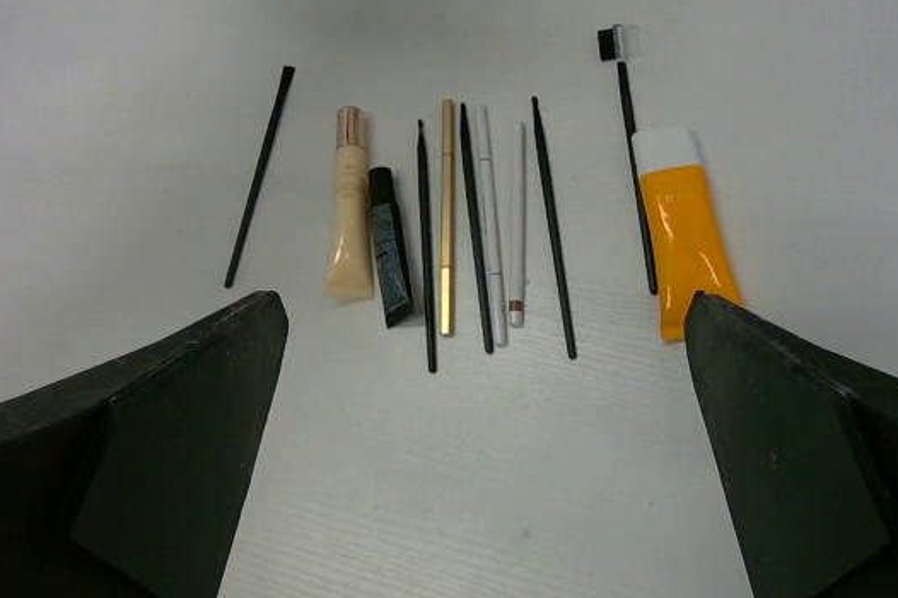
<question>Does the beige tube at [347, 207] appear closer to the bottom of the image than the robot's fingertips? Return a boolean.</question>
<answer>False.</answer>
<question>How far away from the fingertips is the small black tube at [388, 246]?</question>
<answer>25.1 centimetres.</answer>
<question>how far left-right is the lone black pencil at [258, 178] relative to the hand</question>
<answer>Left 15.1 centimetres.</answer>
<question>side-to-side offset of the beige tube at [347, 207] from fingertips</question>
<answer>Left 8.3 centimetres.</answer>
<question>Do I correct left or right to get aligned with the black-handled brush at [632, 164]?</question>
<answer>Right.</answer>
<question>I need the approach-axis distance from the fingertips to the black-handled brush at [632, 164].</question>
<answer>19.7 centimetres.</answer>
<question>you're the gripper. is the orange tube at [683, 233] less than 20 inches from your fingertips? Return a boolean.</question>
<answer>True</answer>
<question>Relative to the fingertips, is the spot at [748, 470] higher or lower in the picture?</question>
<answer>Lower.</answer>
